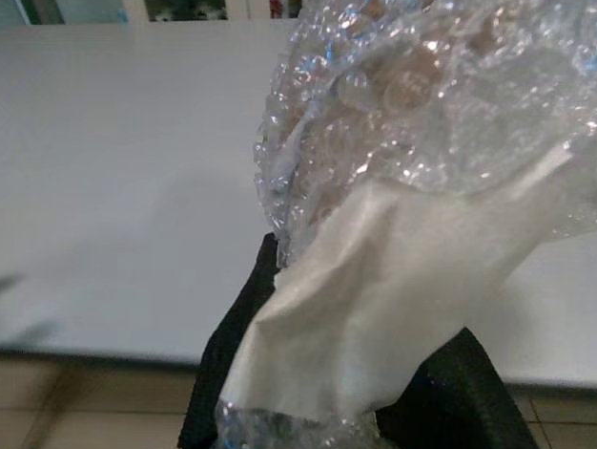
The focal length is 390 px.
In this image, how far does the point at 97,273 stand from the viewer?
0.205 m

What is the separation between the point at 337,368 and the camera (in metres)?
0.062

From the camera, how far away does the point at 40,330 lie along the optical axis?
18.0 cm

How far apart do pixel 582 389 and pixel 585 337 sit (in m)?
0.025

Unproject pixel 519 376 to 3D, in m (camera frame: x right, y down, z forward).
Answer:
(0.089, 0.061, 0.155)

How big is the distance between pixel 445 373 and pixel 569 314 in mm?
153

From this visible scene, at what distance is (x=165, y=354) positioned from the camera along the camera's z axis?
0.551 ft

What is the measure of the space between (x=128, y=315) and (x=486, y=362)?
0.543 ft

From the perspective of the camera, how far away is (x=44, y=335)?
7.02 inches

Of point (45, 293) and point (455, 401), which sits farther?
point (45, 293)

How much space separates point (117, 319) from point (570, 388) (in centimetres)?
19.5

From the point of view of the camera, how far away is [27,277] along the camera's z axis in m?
0.205

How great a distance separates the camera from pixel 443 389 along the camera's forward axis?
2.37 inches

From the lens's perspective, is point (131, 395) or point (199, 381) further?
point (131, 395)

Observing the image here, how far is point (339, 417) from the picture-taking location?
0.061m

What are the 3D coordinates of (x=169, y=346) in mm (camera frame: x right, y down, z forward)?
(-57, 53, 171)

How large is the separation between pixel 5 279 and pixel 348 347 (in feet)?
0.709

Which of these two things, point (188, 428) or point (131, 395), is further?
point (131, 395)

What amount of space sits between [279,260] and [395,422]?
0.037 meters

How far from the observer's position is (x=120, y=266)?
20.8cm

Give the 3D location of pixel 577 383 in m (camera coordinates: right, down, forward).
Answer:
(0.110, 0.063, 0.153)
